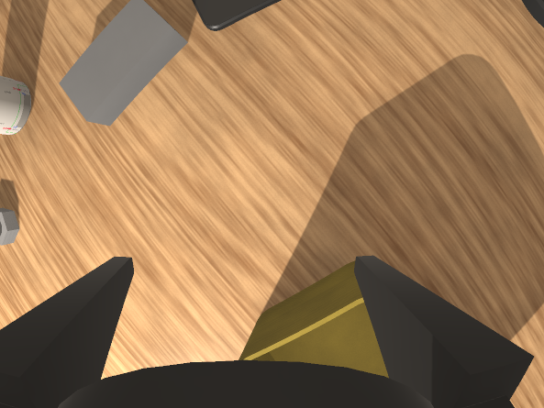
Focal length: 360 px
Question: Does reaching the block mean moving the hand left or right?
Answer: Left

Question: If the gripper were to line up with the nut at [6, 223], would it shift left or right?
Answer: Left

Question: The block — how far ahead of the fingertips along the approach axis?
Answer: ~15.4 cm

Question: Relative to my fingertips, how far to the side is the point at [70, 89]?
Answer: 13.2 cm to the left

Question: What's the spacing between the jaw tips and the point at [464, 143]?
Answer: ~19.6 cm

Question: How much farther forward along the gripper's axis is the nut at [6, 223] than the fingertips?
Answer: ~16.5 cm

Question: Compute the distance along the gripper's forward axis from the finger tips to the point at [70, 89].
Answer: ~15.9 cm

